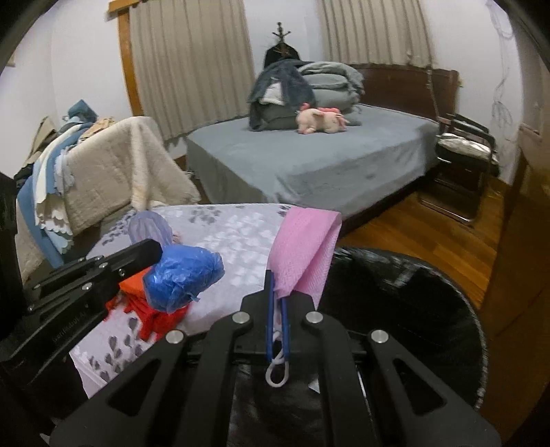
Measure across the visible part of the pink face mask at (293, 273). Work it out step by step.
Actual size: about 3.6 cm
Edge pixels: (267, 266), (325, 282)
Apparent size = sqrt((325 - 267)^2 + (282 - 266)^2) = 60 px
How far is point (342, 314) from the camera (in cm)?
31.8
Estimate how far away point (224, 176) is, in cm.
107.7
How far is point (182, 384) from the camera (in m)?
0.05
